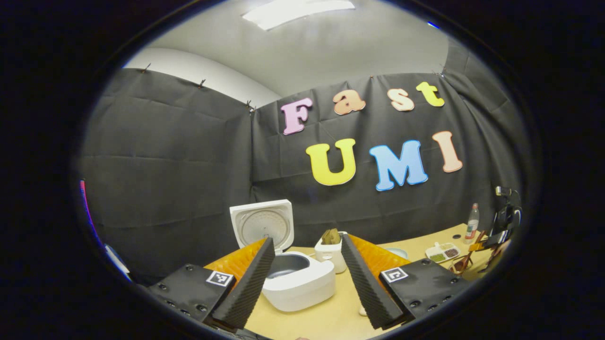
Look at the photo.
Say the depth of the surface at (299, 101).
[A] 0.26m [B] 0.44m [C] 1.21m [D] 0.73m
C
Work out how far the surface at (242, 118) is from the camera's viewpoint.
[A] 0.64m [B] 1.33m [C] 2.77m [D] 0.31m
B
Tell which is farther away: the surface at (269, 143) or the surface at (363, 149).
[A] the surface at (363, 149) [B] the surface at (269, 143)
B
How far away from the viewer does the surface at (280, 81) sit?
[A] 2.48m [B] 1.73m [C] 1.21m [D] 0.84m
A
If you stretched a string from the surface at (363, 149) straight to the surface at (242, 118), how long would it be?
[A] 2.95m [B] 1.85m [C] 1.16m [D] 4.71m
C
